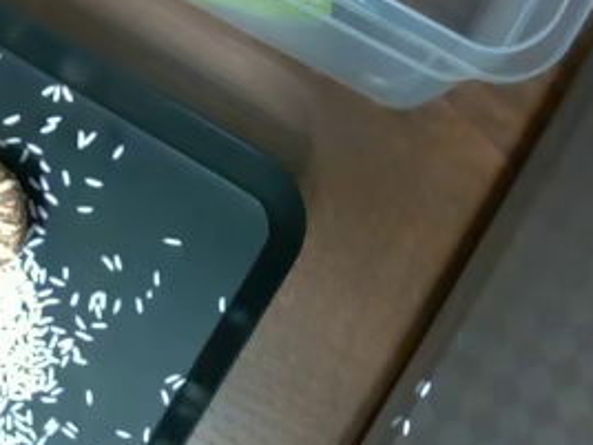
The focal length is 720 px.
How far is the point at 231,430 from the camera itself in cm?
28.7

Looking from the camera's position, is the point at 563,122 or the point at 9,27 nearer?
the point at 9,27

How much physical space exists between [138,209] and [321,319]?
0.087 meters

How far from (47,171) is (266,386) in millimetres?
124

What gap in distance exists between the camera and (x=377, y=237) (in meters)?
0.298

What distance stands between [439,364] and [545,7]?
14.0 centimetres

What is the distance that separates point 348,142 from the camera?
300 mm

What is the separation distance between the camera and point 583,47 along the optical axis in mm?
313

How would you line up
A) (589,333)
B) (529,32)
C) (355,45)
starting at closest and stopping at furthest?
1. (529,32)
2. (355,45)
3. (589,333)

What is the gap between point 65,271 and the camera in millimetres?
280

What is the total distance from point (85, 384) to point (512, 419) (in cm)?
17.4

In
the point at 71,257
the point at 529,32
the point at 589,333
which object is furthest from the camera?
the point at 589,333

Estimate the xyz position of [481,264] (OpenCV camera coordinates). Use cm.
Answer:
(7.3, 1.8, 30.0)

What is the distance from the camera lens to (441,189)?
0.993 feet

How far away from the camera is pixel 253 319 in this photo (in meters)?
0.286

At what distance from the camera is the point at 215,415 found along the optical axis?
287mm

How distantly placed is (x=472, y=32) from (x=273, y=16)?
0.086 m

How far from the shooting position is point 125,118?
28.7 centimetres

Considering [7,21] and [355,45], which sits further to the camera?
[7,21]

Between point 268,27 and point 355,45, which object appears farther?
point 268,27

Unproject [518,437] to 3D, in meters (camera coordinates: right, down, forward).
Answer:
(0.089, 0.088, 0.297)

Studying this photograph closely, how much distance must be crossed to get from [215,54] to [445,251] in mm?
123

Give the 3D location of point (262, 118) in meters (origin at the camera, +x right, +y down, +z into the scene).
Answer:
(-0.015, -0.041, 0.296)
